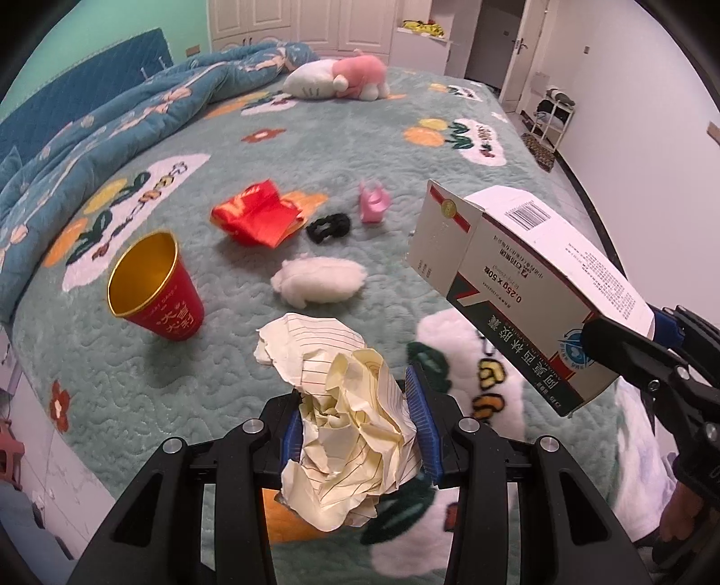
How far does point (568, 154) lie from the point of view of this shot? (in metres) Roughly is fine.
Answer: roughly 1.59 metres
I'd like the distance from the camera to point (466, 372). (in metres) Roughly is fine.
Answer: roughly 0.21 metres
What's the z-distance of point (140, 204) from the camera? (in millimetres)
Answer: roughly 325 millimetres
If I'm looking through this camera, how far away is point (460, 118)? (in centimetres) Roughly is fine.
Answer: roughly 53 centimetres
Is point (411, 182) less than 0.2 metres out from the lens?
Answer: no
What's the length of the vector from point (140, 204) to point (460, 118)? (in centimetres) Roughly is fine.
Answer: roughly 70 centimetres
